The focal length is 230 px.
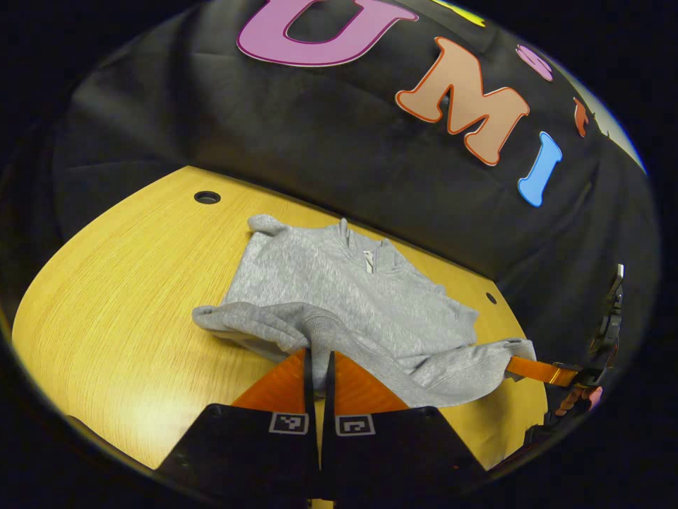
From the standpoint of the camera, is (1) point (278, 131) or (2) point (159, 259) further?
(1) point (278, 131)

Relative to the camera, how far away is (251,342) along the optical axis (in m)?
0.17

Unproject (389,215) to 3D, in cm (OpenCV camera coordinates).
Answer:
(12.5, -10.8, 54.3)

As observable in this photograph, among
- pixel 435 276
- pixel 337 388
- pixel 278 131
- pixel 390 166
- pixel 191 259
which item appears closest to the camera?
pixel 337 388

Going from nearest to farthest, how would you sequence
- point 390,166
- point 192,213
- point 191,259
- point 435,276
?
1. point 191,259
2. point 192,213
3. point 390,166
4. point 435,276

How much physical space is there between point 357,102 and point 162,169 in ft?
1.58

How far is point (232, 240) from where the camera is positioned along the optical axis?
31.2 cm

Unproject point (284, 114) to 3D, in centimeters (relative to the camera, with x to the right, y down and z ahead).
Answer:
(-10.2, -31.5, 35.9)

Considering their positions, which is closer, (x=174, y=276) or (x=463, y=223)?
(x=174, y=276)

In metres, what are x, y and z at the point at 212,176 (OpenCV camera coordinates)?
(-0.299, -0.217, 0.454)

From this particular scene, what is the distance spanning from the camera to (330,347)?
0.14 meters

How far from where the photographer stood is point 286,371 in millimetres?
102

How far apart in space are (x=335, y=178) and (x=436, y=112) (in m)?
0.28

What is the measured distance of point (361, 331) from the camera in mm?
229

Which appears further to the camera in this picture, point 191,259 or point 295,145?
point 295,145

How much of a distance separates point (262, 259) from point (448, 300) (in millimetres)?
354

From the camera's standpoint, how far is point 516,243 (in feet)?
1.96

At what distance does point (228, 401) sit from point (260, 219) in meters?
0.26

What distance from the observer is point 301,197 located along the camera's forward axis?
1.685ft

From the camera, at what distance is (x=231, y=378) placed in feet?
0.53

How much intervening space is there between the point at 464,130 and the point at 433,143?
0.09m

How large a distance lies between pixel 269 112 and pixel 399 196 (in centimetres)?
35.6

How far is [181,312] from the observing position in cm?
18.7
